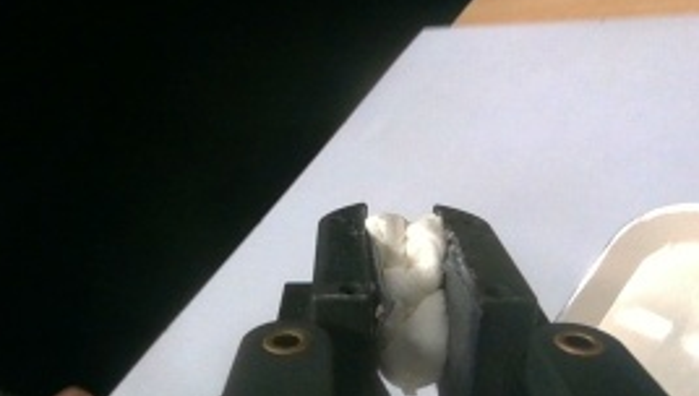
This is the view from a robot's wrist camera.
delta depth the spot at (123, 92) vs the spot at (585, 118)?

55.3 centimetres

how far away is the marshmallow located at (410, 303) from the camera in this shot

10.2 centimetres

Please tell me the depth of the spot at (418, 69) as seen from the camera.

52.2 centimetres

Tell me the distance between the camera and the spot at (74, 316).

92.1 centimetres

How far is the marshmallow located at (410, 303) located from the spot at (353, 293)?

2.3 centimetres

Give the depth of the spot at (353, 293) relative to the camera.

8.2 centimetres

